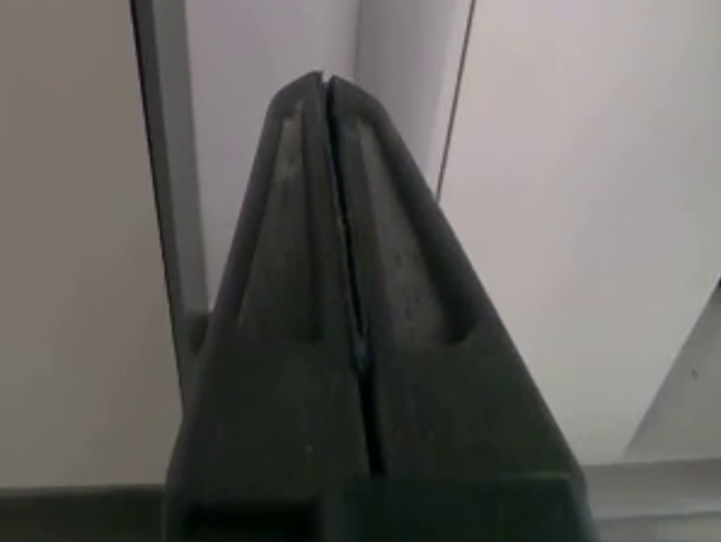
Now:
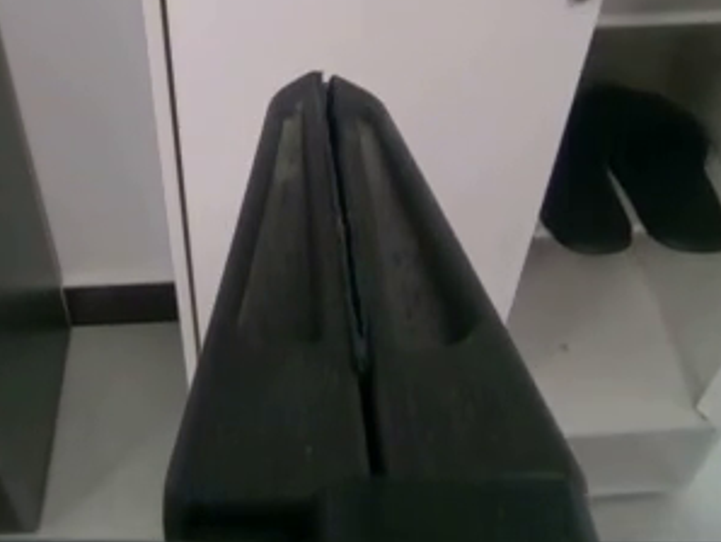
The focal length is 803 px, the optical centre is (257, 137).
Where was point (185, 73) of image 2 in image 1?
[458, 157]
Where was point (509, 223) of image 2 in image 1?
[698, 276]
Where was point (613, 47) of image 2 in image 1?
out of view
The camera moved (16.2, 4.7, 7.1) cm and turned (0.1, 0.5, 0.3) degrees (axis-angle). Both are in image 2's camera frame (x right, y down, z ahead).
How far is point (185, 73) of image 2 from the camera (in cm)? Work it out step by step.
In image 1: (458, 157)
Lens distortion: small
Without the rotation = (458, 157) rotated by (-0.1, -0.5, -0.3) degrees = (451, 157)
Disparity in x = 451 - 185 = 266 px
Pixels from centre = 451 - 257 = 194 px
Depth = (focal length * move right - pixels from centre * move ahead) / disparity = (803 * 16.2 - 194 * 7.1) / 266 = (13008.6 - 1377.4) / 266 = 11631.2 / 266 = 43.7 cm
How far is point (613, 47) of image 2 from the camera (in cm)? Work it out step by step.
In image 1: out of view, so can't triangulate
Estimated depth ~ 77.5 cm
